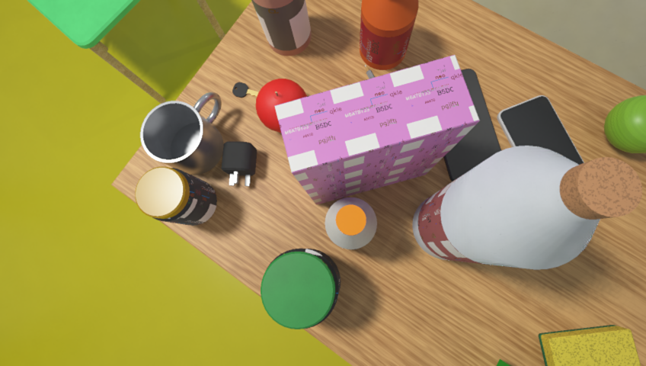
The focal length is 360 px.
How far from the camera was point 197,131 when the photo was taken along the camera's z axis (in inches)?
20.85

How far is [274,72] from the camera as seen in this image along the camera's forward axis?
54.2 cm

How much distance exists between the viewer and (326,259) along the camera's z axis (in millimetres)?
399

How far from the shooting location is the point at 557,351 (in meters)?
0.419

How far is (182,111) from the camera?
1.608 feet

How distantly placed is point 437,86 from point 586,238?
151mm

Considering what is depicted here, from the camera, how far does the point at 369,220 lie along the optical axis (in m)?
0.379

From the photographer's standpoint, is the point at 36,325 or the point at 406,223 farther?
the point at 36,325

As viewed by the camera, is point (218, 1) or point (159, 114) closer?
point (159, 114)

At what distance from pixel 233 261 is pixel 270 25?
32.1cm

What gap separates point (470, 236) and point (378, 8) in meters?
0.293

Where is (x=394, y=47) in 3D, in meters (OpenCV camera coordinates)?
(0.095, -0.178, 0.472)

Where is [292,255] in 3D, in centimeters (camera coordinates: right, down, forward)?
(-3.2, 7.7, 38.3)

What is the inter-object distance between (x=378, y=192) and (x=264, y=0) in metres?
0.281

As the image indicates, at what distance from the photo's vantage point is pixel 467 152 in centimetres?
49.0

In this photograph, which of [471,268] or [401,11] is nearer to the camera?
[401,11]

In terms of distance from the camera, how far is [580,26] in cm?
75.4
